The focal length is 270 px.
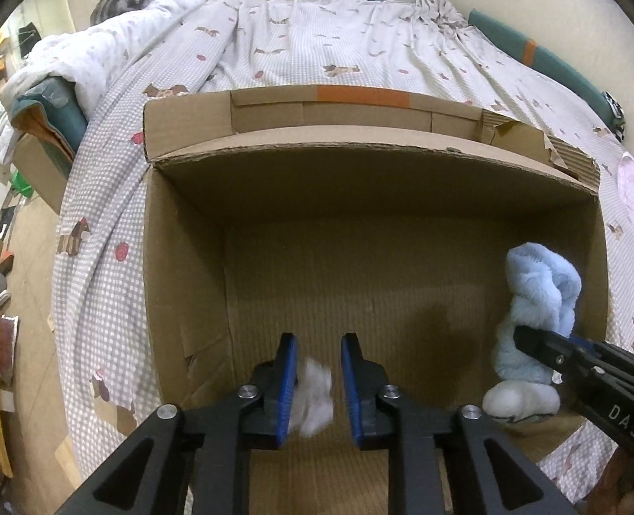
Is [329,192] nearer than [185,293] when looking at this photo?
No

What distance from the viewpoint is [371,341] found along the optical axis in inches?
7.27

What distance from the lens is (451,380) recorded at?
18.1 centimetres

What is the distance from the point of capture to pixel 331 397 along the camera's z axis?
0.572ft

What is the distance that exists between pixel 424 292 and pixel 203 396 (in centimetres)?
16.8

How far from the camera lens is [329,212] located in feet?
0.57

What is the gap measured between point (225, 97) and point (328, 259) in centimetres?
17.8

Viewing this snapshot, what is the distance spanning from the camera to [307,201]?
152 mm

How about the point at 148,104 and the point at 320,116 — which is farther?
the point at 320,116

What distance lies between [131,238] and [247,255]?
0.16 metres

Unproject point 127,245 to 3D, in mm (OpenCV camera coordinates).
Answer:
(-203, -16, 233)

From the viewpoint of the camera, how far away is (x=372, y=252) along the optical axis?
19.4 cm

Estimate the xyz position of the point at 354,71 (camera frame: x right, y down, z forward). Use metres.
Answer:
(0.068, -0.345, 0.403)

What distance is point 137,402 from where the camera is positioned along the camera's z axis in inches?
6.40

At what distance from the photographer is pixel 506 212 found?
6.92 inches

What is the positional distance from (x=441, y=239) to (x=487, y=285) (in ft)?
0.20

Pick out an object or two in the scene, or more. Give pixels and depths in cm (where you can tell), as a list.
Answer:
- open cardboard box (182, 279): 11.1 cm
- small white fluffy toy (315, 393): 17.4 cm
- rolled duvet (83, 61)
- grey checked cover (364, 40)
